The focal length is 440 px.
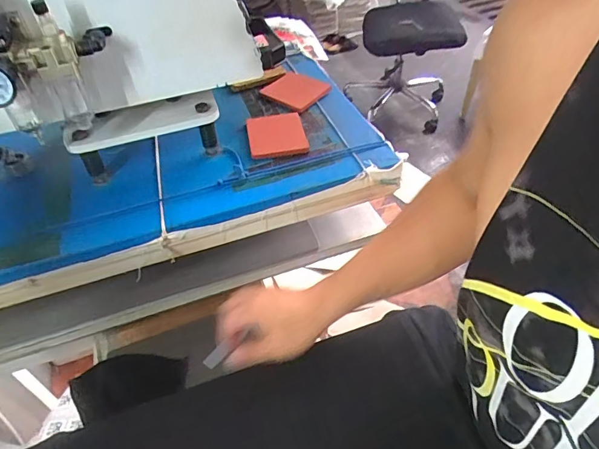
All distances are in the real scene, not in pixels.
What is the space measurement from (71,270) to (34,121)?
16.8 cm

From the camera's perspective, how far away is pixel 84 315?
58.9 centimetres

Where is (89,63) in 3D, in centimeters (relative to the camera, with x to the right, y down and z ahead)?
(-21.8, -16.6, 45.6)

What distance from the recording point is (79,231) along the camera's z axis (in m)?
0.515

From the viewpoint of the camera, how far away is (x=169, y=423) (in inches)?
18.41

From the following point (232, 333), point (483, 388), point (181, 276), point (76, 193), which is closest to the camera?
point (483, 388)

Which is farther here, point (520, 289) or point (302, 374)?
point (302, 374)

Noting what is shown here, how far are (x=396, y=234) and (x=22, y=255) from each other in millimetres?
420

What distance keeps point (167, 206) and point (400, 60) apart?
2177 mm

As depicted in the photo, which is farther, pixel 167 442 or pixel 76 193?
pixel 76 193

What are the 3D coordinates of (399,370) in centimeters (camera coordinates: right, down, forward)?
(11.3, 16.5, 49.8)

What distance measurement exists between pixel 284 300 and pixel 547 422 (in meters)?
0.273

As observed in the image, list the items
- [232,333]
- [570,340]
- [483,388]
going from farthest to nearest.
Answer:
1. [232,333]
2. [483,388]
3. [570,340]

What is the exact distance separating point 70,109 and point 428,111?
242.8 centimetres

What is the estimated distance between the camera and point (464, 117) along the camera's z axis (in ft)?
8.402

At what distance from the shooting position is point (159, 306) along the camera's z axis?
2.022 ft

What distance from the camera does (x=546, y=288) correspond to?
24.1cm

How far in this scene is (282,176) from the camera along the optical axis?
565 mm

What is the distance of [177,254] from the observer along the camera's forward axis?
0.543m

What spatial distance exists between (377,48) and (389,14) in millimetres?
317

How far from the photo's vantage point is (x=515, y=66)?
265 mm

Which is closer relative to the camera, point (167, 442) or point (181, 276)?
point (167, 442)

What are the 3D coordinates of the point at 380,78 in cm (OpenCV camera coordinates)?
(50.0, -89.4, 270.6)
